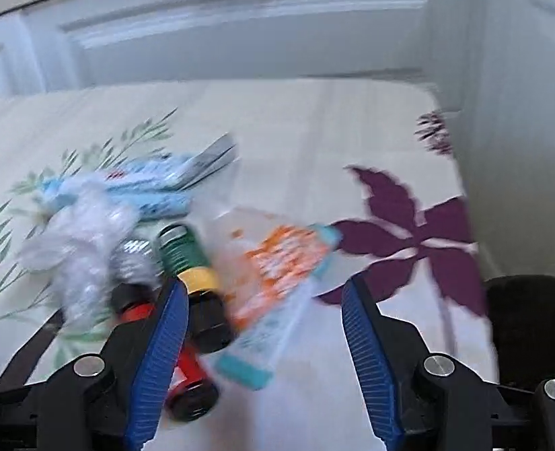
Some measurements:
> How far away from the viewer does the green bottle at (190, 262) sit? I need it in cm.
19.1 cm
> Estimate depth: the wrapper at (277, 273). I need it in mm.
184 mm
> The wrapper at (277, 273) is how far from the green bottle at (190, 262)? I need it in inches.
1.6 in
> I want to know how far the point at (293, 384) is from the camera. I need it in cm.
16.2 cm
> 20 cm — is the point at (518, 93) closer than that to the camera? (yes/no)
No
